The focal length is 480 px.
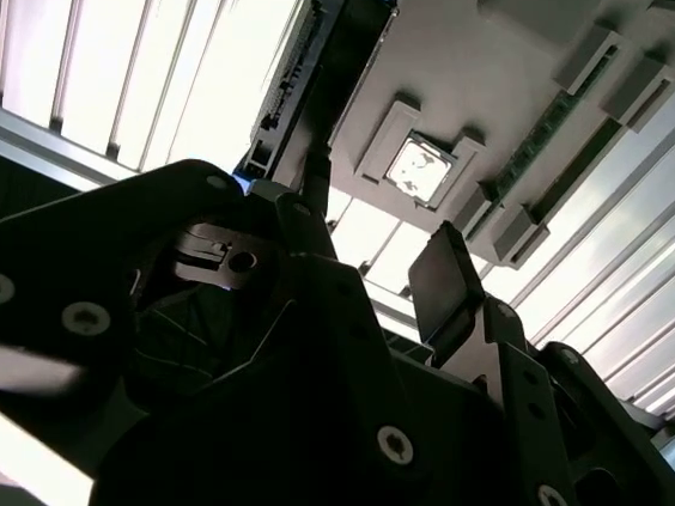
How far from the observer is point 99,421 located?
0.06 meters

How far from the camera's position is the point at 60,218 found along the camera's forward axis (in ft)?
0.26

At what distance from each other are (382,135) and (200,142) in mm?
125

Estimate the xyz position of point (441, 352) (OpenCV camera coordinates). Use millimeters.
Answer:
(27, 26, 125)

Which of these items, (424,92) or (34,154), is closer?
(424,92)

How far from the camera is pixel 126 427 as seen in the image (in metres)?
0.07

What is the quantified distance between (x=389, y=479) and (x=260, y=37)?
0.28 meters

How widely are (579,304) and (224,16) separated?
0.33 metres

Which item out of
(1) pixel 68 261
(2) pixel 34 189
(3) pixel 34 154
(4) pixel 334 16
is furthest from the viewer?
(2) pixel 34 189

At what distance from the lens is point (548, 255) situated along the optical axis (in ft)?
1.14

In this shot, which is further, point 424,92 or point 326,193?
point 424,92

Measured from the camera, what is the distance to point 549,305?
37.3 cm

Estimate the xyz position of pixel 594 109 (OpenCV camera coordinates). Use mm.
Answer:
(155, -87, 280)

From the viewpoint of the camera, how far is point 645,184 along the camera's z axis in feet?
1.03

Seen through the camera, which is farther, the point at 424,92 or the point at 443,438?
the point at 424,92

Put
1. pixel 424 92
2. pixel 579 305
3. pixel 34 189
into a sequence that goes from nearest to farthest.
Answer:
pixel 424 92
pixel 579 305
pixel 34 189

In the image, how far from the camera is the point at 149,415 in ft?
0.21

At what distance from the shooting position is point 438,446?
3.02 inches

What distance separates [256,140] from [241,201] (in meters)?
0.05

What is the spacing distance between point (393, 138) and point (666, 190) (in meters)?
0.19

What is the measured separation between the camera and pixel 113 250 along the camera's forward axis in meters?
0.08

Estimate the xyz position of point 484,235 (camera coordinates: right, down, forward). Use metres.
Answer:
(0.103, -0.013, 0.332)

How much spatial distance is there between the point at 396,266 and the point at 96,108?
23.8 cm
